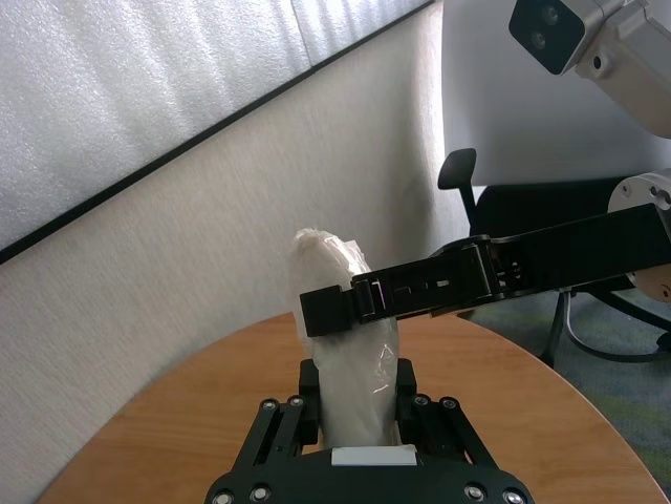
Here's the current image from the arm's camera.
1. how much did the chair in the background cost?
can't tell from the photo
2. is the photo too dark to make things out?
no, it's lit well enough to see everything clearly.
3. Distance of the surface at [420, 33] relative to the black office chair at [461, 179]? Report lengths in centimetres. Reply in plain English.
Around 43.8 cm.
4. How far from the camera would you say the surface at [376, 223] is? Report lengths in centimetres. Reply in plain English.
Estimated at 106.0 cm.
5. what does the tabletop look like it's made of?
it looks like wood or a wood-look laminate.
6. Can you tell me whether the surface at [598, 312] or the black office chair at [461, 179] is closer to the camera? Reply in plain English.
The black office chair at [461, 179] is nearer.
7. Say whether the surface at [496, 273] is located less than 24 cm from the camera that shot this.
yep
